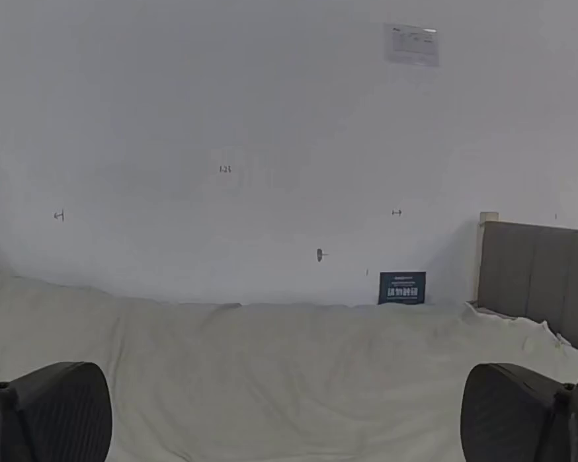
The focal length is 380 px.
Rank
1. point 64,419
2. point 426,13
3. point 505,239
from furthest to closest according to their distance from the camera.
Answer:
point 426,13 → point 505,239 → point 64,419

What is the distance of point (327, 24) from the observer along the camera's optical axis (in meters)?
1.22

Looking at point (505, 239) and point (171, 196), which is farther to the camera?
point (171, 196)

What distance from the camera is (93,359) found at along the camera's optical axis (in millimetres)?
680

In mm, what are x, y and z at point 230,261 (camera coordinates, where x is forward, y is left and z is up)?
(1272, 199, -105)

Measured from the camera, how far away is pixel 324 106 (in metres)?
1.25

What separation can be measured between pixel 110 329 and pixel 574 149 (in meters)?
1.84

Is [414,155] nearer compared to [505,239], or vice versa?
[505,239]

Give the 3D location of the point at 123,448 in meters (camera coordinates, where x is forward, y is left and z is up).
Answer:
(0.437, 0.225, -0.307)

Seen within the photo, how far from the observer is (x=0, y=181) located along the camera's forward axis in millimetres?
1217

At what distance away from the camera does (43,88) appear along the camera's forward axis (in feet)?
3.92

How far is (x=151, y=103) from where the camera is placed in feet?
4.00

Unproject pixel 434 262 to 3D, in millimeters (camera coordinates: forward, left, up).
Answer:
(1305, -527, -123)

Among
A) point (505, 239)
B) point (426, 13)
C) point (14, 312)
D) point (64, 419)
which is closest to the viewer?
point (64, 419)

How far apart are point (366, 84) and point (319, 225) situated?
529mm

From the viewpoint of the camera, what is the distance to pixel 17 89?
1.19m

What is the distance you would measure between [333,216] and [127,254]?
0.74 metres

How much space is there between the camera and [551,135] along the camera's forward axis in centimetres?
129.4

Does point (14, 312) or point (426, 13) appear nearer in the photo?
point (14, 312)

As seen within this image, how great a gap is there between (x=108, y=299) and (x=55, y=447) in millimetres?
1175

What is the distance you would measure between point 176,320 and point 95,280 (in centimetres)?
48.6

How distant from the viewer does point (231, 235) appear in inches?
49.87

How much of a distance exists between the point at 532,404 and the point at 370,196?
48.84 inches
